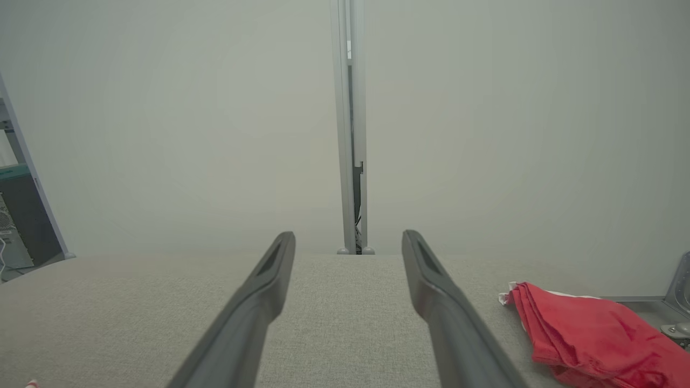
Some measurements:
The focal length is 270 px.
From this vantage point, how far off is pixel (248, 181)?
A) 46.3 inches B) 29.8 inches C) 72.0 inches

B

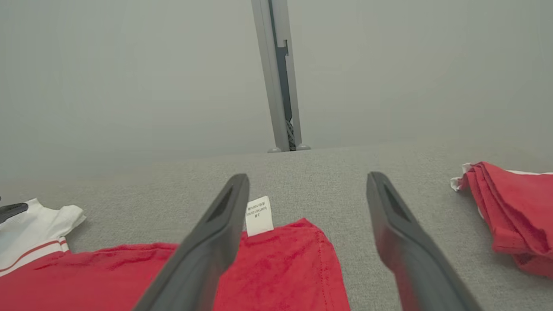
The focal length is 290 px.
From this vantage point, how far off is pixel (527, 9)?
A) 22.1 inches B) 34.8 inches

A

